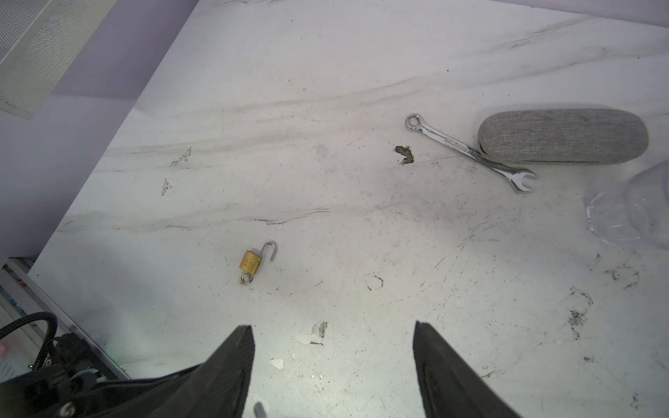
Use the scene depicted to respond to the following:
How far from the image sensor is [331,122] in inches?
14.46

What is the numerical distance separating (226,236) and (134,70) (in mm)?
406

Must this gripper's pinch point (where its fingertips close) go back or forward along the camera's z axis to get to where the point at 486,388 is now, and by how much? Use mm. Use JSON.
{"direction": "back", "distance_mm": 32}

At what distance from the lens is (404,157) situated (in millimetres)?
330

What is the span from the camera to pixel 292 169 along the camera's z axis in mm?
361

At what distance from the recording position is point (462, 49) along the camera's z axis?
1.160 ft

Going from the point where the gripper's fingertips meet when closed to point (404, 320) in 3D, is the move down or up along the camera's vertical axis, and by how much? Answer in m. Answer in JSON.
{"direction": "down", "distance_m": 0.083}

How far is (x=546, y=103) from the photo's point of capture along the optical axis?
31.0 centimetres

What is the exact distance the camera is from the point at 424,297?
28.3 centimetres

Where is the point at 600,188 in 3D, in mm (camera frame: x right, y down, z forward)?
(316, -15, 274)

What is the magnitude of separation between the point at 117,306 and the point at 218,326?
17.9cm

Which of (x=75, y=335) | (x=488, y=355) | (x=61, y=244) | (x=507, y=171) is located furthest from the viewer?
(x=61, y=244)

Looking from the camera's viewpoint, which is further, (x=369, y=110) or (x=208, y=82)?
(x=208, y=82)

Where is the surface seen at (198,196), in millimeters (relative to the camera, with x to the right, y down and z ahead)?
(-216, -9, 383)

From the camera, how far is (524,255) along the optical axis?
0.273 meters

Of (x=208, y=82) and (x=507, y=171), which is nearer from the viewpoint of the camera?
(x=507, y=171)

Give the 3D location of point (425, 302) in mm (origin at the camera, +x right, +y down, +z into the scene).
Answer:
(114, 113, 282)

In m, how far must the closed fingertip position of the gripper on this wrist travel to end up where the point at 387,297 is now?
0.218

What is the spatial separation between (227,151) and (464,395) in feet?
1.351

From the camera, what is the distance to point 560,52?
0.323 m

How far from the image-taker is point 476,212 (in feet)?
0.968

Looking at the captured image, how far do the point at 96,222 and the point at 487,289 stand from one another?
2.012 ft

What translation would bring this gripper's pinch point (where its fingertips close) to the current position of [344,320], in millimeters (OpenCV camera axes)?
(19, 88, 199)

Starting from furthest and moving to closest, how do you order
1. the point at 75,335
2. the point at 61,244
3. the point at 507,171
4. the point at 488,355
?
the point at 61,244 → the point at 75,335 → the point at 507,171 → the point at 488,355

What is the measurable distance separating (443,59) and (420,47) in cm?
4.1

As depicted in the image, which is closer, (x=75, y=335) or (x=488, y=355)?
(x=488, y=355)
